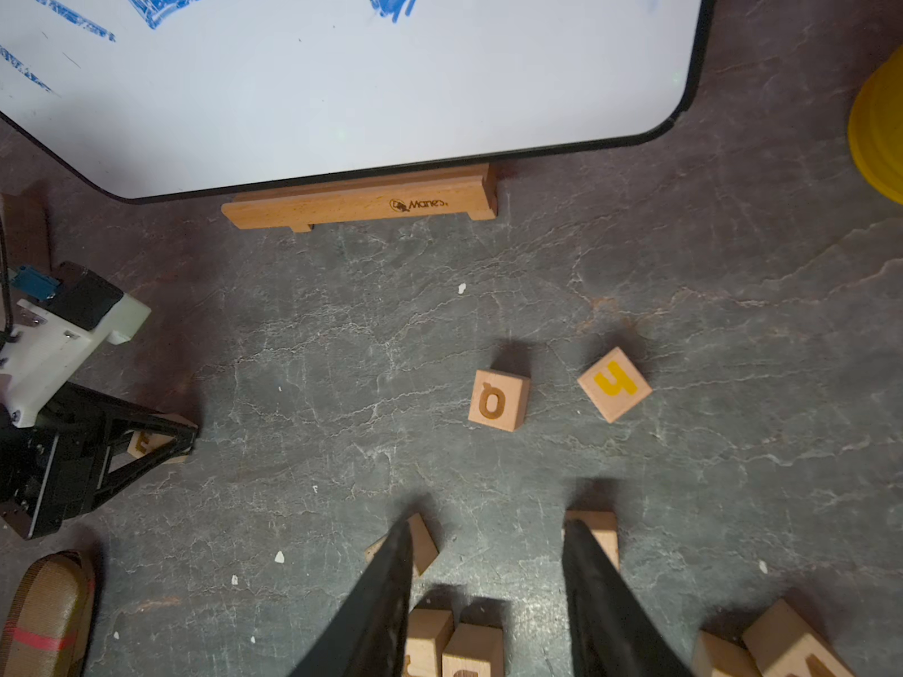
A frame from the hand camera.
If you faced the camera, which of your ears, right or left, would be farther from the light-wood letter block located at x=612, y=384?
Right.
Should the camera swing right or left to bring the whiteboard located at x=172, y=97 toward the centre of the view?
Left.
